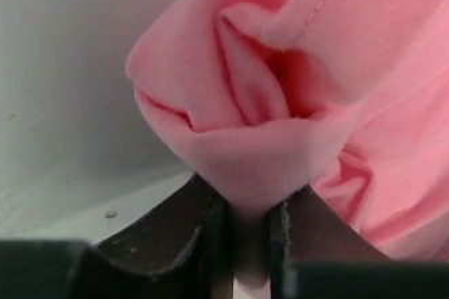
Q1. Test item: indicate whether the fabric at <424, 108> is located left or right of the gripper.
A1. right

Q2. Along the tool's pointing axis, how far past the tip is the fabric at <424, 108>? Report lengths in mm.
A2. 28

